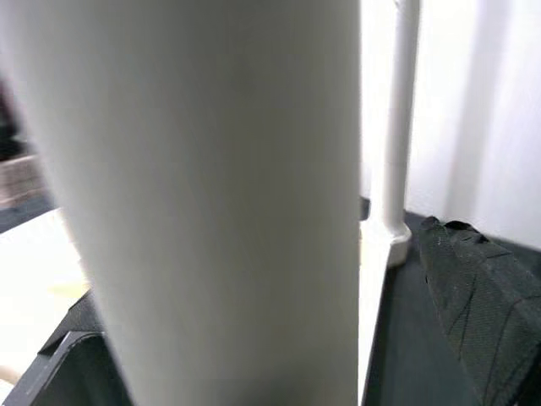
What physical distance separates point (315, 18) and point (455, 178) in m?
0.51

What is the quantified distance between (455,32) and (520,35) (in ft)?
0.23

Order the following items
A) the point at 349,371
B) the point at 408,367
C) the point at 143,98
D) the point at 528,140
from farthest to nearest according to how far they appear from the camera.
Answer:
the point at 528,140 > the point at 408,367 > the point at 349,371 > the point at 143,98

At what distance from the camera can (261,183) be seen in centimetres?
4.6

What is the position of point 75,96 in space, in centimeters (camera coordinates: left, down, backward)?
(2.7, -1.4, -4.7)

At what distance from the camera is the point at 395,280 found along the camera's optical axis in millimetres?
386

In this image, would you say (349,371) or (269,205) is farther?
(349,371)

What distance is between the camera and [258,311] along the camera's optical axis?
54 millimetres

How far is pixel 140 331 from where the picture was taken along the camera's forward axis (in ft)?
0.19

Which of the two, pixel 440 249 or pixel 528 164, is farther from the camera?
pixel 528 164

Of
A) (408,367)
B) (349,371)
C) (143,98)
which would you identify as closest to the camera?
(143,98)

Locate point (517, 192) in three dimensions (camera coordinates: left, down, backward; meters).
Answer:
(-0.309, -0.008, -0.431)

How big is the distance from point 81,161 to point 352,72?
0.140 ft

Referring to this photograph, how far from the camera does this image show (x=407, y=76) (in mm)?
349

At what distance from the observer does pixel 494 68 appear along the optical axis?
1.325ft

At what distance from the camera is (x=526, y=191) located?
42.3cm

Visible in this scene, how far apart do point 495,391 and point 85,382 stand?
76 mm

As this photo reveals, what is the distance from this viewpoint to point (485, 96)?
42.2 centimetres

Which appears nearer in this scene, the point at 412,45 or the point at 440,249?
the point at 440,249

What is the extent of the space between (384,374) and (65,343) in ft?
0.89

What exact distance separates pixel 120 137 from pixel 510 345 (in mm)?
75

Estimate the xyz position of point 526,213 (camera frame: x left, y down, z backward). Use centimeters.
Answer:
(-32.0, 1.9, -43.1)

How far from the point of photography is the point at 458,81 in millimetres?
438
